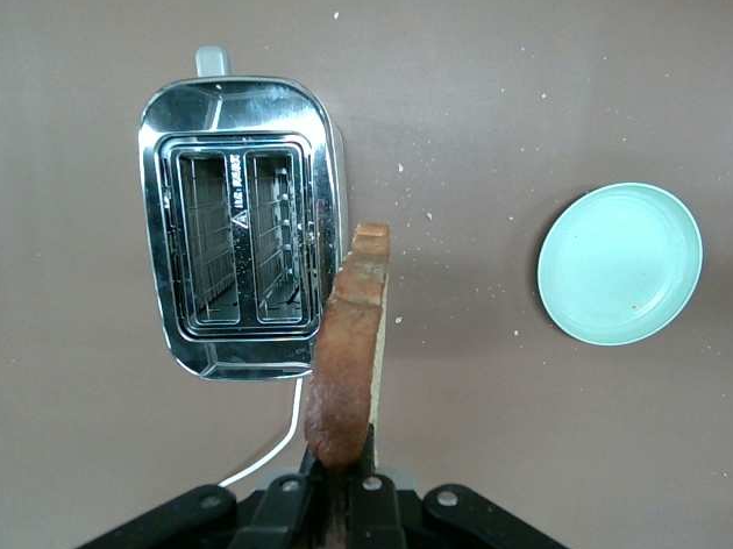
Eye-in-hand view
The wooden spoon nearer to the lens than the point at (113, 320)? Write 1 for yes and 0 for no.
Can't see any wooden spoon

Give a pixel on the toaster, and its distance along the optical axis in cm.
(240, 227), 35.8 centimetres

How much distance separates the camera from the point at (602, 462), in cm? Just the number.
61.5

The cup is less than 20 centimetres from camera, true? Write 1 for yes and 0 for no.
Not in the image

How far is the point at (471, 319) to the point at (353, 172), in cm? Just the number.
23.3

